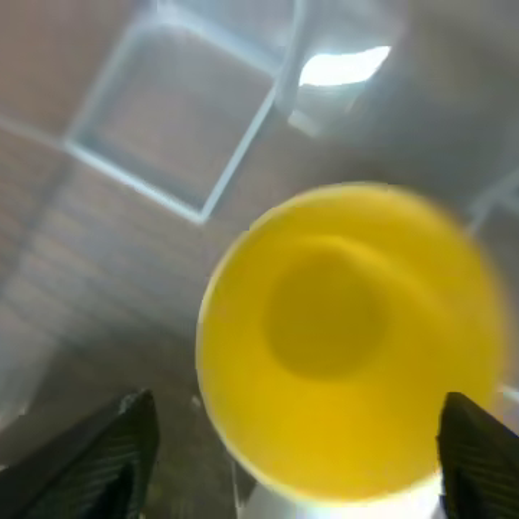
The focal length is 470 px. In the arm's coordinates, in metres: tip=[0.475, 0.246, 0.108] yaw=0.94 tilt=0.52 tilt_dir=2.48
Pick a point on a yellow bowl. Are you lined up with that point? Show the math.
Yellow bowl: at (316, 359)
Going straight down, the gripper lands at: (287, 365)
Gap right in the picture ~ 0.012 m
Gap up in the picture ~ 0.002 m
Picture right, in the arm's axes = (cos(yaw), sin(yaw)) = (cos(0.94), sin(0.94)) = (0.590, 0.808)
Picture up, in the arm's axes = (-sin(yaw), cos(yaw)) = (-0.808, 0.590)
Move = gap right * picture right + gap up * picture up = 0.012 * (0.590, 0.808) + 0.002 * (-0.808, 0.590) = (0.005, 0.011) m
Target = tip + move = (0.475, 0.246) + (0.005, 0.011) = (0.480, 0.257) m
Distance to move = sqrt(0.005**2 + 0.011**2) = 0.012 m
Lined up (within 0.02 m)? 0.012 < 0.02, so yes
